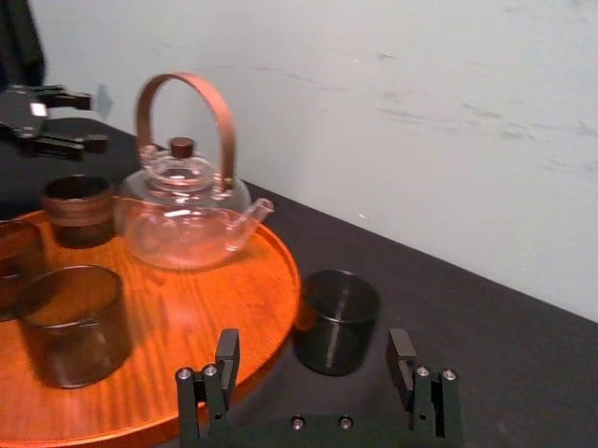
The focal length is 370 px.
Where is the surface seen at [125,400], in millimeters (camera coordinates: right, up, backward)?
(-121, -118, -251)

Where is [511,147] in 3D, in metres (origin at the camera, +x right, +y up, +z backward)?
(0.223, 0.088, -0.388)

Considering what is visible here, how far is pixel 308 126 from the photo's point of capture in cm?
52.3

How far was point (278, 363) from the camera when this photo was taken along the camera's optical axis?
0.975 feet

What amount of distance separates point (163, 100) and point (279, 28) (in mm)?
299

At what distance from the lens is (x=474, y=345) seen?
1.104 feet

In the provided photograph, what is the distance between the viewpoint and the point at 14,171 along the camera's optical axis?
561 millimetres

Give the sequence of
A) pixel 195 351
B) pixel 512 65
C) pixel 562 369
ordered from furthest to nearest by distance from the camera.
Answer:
1. pixel 512 65
2. pixel 562 369
3. pixel 195 351

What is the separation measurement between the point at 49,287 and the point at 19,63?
2.894 feet

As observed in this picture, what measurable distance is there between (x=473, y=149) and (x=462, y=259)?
13.6 centimetres

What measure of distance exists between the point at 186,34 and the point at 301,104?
253 mm

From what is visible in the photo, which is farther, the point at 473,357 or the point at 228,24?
the point at 228,24

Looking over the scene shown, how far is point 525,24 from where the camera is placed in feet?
1.140

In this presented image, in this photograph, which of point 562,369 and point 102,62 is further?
point 102,62

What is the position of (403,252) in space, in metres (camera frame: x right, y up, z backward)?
(0.130, -0.029, -0.470)

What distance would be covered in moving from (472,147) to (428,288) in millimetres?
165

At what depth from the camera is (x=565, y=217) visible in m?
0.380

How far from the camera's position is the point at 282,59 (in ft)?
1.679

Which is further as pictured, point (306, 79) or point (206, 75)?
point (206, 75)

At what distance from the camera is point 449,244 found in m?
0.460

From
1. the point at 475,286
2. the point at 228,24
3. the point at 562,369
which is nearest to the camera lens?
the point at 562,369

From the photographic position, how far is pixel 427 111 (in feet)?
1.392

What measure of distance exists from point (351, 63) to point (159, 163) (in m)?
0.264
